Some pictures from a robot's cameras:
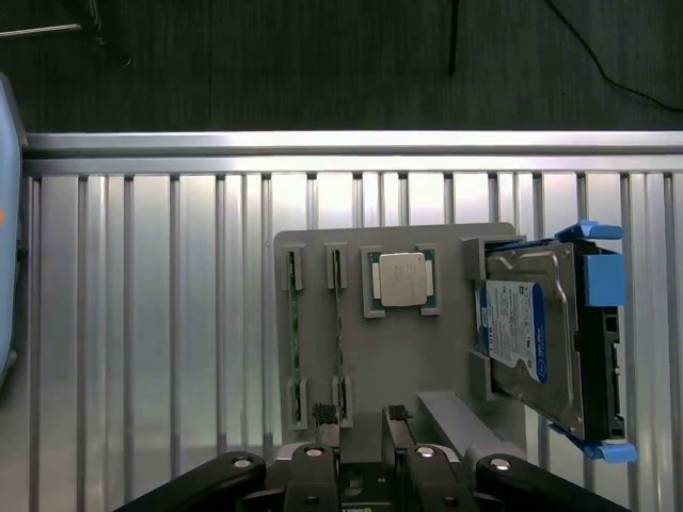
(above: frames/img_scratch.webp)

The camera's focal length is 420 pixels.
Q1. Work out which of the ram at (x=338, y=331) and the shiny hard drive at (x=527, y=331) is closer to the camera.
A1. The shiny hard drive.

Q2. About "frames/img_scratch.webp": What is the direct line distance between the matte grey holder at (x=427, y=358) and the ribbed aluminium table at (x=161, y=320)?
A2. 22.9 centimetres.

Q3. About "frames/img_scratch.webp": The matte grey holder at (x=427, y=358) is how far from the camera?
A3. 35.6 centimetres.

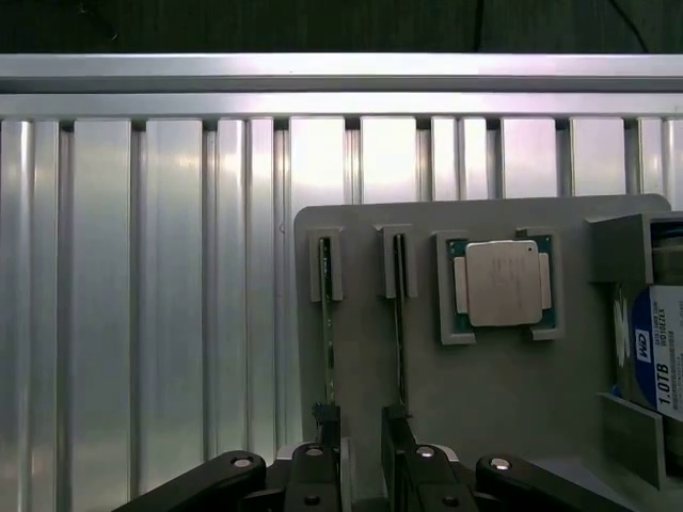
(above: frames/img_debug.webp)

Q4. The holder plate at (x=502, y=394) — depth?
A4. 22.4 centimetres.

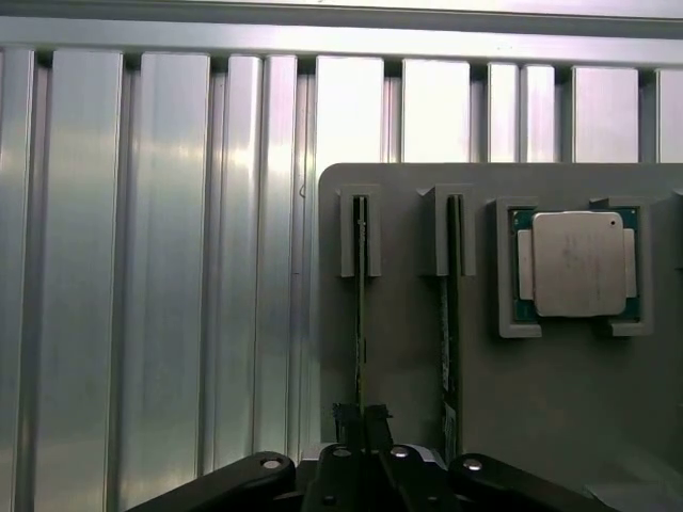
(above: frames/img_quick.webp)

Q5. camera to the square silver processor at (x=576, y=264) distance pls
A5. 17.0 centimetres.

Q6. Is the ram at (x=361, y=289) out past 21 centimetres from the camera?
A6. Nope.

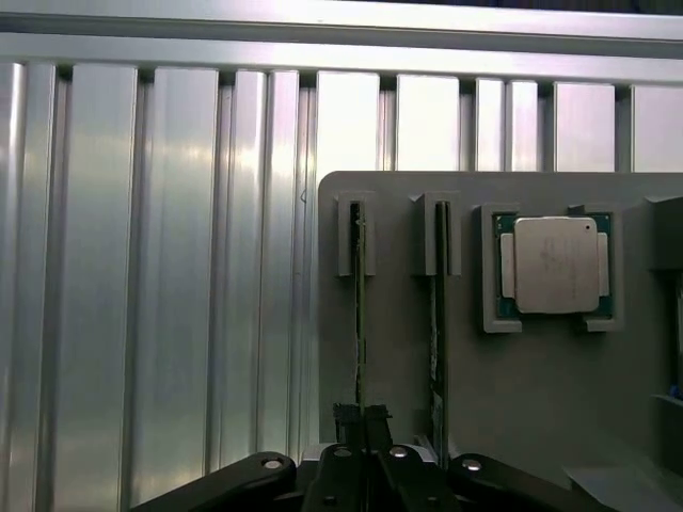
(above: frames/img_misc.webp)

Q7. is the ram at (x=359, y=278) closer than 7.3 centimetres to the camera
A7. Nope.

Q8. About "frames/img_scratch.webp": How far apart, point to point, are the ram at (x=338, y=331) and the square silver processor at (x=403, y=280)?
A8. 6.8 centimetres.

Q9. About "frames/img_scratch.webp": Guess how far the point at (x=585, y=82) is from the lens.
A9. 125.3 centimetres.

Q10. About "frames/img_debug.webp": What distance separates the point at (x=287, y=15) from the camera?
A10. 108.3 centimetres.

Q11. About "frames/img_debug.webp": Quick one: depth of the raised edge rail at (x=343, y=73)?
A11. 23.6 centimetres.

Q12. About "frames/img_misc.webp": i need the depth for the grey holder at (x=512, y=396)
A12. 19.6 centimetres.

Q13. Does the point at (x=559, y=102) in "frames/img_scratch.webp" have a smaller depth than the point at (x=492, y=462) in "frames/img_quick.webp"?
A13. Nope.

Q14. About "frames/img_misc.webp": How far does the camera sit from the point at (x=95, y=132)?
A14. 20.3 centimetres.

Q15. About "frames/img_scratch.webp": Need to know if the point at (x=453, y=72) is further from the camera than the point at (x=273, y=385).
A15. Yep.

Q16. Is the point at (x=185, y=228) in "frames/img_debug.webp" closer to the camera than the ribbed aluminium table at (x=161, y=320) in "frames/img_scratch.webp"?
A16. Yep.

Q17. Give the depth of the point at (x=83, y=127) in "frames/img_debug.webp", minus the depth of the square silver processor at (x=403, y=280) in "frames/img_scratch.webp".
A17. -11.3 centimetres.

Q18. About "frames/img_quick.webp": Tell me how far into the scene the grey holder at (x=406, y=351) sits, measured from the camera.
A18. 18.0 centimetres.

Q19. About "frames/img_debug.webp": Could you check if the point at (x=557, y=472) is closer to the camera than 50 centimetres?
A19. Yep.

